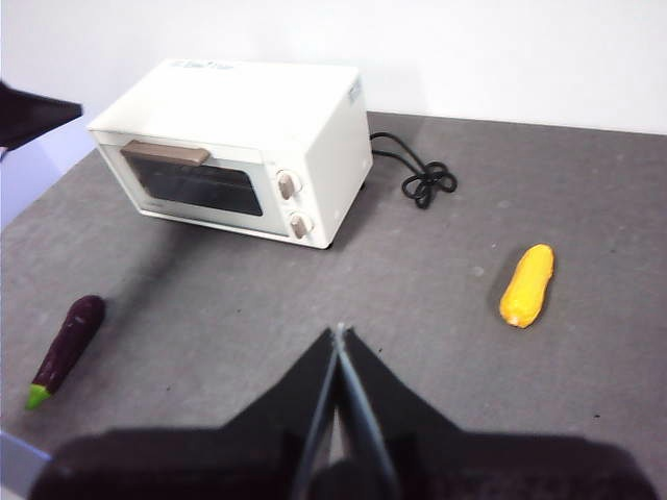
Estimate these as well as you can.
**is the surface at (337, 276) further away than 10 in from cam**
Yes.

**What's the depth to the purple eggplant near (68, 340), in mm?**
Roughly 645 mm.

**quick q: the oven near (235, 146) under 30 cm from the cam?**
No.

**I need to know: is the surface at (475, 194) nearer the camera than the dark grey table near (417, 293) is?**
No.

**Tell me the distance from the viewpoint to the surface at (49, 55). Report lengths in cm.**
Roughly 119.9 cm.

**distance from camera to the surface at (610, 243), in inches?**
Roughly 26.1 in.

